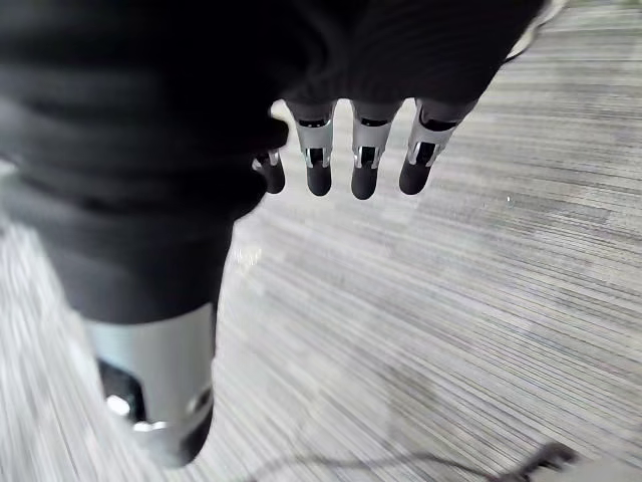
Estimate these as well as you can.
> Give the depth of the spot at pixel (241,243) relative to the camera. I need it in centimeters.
98.5 cm
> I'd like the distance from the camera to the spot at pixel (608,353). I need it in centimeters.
46.0 cm
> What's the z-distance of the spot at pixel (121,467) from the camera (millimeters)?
798 mm
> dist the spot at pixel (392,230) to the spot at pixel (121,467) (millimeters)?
941 mm
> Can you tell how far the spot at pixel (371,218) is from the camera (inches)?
30.6 in
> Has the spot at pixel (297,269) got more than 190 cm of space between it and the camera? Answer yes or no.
no
